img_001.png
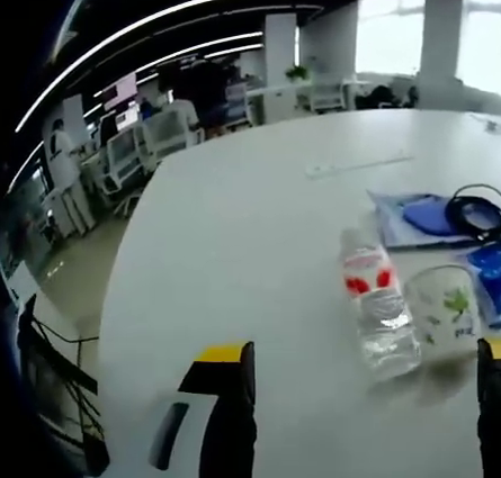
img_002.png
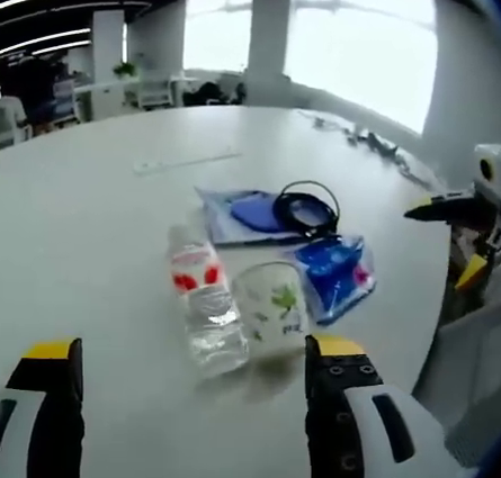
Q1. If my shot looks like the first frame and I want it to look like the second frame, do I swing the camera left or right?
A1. right

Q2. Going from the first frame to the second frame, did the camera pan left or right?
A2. right

